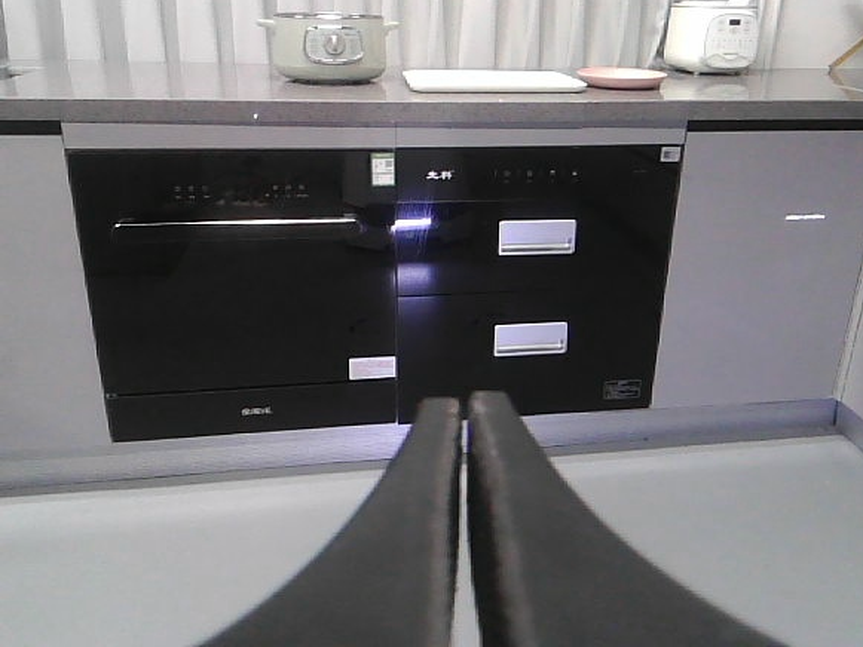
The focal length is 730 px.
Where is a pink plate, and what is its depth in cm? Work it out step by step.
Pixel: (605, 76)
Endpoints: (581, 77), (664, 77)
Size in the image = 664 - 581 = 83 px
Physical size: about 17.9 cm
Depth = focal length * physical size / size in the image = 730 * 17.9 / 83 = 157.4 cm
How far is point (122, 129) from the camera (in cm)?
132.0
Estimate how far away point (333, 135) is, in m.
1.387
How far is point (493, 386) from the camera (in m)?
1.649
